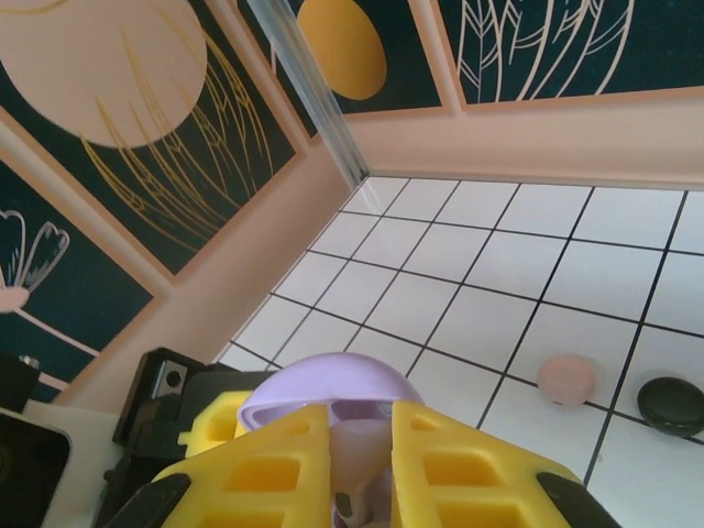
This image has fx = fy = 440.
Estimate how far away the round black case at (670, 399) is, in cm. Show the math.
Actual span: about 4.7 cm
Edges: (670, 376), (670, 433)
Span in pixels = 433 - 376 = 57 px
Depth = focal length * actual span / span in pixels = 440 * 4.7 / 57 = 36.3 cm
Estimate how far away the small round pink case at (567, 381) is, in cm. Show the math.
Actual span: about 5.1 cm
Edges: (567, 353), (567, 407)
Span in pixels = 407 - 353 = 54 px
Depth = focal length * actual span / span in pixels = 440 * 5.1 / 54 = 41.6 cm
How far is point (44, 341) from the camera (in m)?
0.559
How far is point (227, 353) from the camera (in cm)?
66.6
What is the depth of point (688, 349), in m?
0.391
